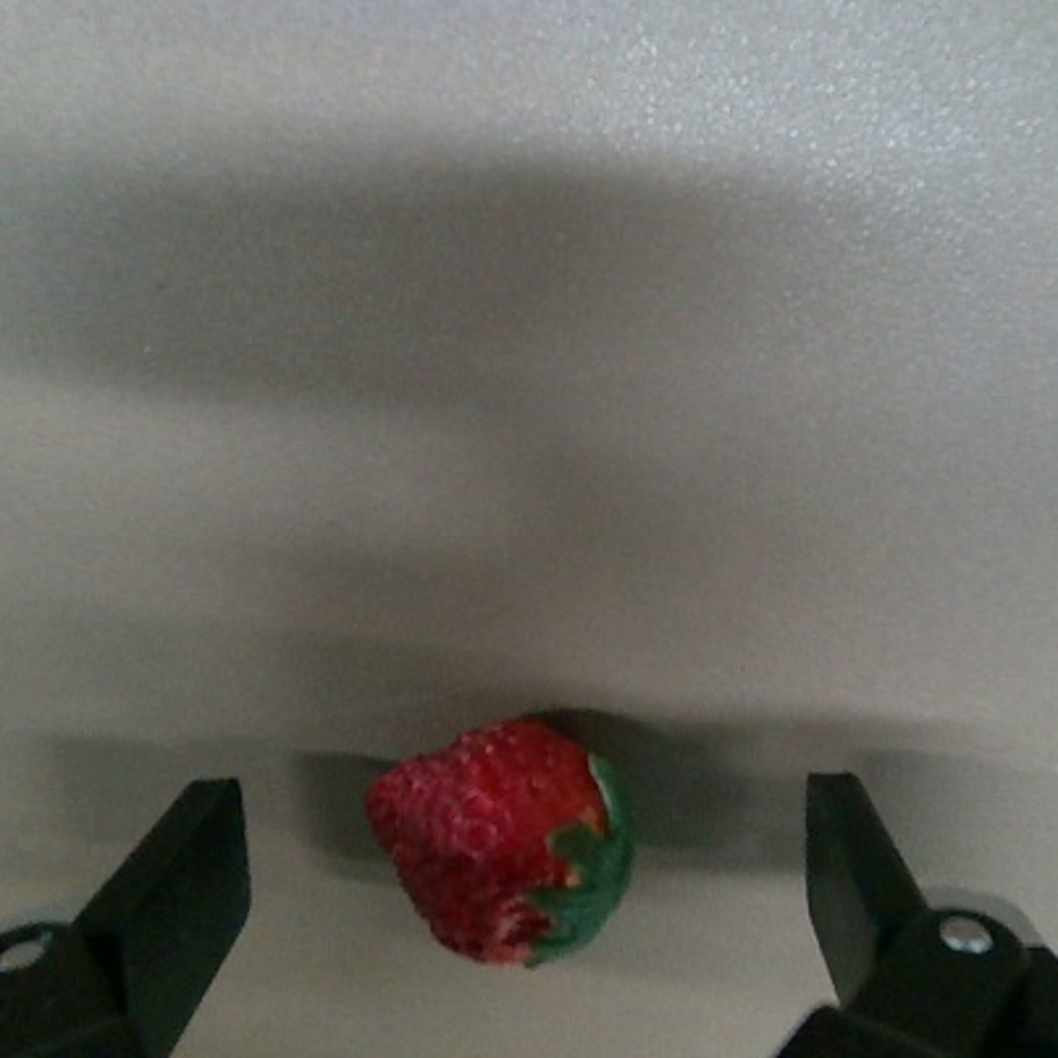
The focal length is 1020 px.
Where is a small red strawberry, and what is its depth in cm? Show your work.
Position in the image: (502, 828)
Endpoints: (462, 735), (565, 951)
Size in the image = √((565 − 462)² + (951 − 735)²) = 239 px
Actual size ≈ 3.4 cm
Distance from the camera = focal length × actual size ÷ size in the image = 1020 × 3.4 ÷ 239 = 14.5 cm
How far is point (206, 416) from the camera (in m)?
0.14
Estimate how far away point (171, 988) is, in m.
0.12
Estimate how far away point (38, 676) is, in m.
0.15
